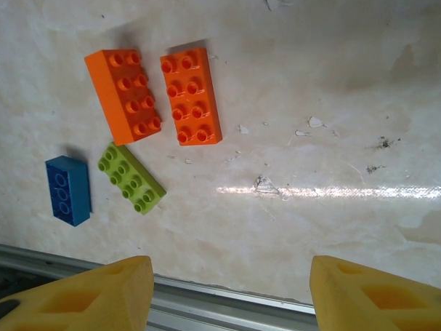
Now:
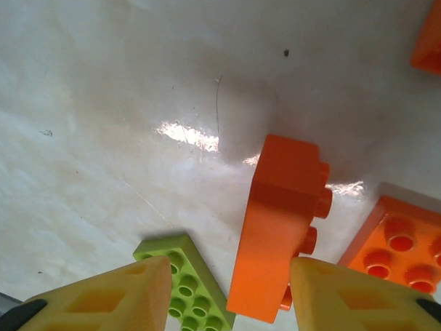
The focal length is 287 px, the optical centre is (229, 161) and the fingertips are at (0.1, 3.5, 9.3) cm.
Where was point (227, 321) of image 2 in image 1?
[157, 192]
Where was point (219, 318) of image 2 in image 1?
[151, 190]
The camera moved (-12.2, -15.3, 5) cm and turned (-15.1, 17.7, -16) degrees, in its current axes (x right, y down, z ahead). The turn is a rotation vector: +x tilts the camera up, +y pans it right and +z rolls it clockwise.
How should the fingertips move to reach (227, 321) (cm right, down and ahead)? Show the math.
Same point in image 1: (157, 192)
Lens distortion: small
Corrected for the turn = (157, 192) rotated by (15.1, -17.7, 16) degrees = (54, 77)
Parallax in y = 77 − 321 = -244 px
Pixels from centre = 77 − 161 = -84 px
Depth = (focal length × move down − pixels from centre × move ahead) ÷ parallax = (287 × (-15.3) − (-84) × 5) ÷ (-244) = (-4391.1 − (-420)) ÷ (-244) = -3971.1 ÷ (-244) = 16.3 cm
Right of the camera = (x − centre x) × depth ÷ focal length = (227 − 229) × 16.3 ÷ 287 = -0.1 cm
Down from the camera = (y − centre y) × depth ÷ focal length = (321 − 161) × 16.3 ÷ 287 = 9.1 cm
From the fingertips = (right, down, depth) − fingertips = (-0.1, 9.1, 16.3) − (0.1, 3.5, 9.3) = (-0.2, 5.6, 7.0) cm
Would the fingertips close on that exact spot? no
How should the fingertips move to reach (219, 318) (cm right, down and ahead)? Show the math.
Same point in image 1: (151, 190)
Lens distortion: small
Corrected for the turn = (151, 190) rotated by (15.1, -17.7, 16) degrees = (47, 72)
Parallax in y = 72 − 318 = -246 px
Pixels from centre = 72 − 161 = -89 px
Depth = (focal length × move down − pixels from centre × move ahead) ÷ parallax = (287 × (-15.3) − (-89) × 5) ÷ (-246) = (-4391.1 − (-445)) ÷ (-246) = -3946.1 ÷ (-246) = 16.0 cm
Right of the camera = (x − centre x) × depth ÷ focal length = (219 − 229) × 16.0 ÷ 287 = -0.6 cm
Down from the camera = (y − centre y) × depth ÷ focal length = (318 − 161) × 16.0 ÷ 287 = 8.8 cm
From the fingertips = (right, down, depth) − fingertips = (-0.6, 8.8, 16.0) − (0.1, 3.5, 9.3) = (-0.7, 5.3, 6.7) cm
Would the fingertips close on that exact spot? no
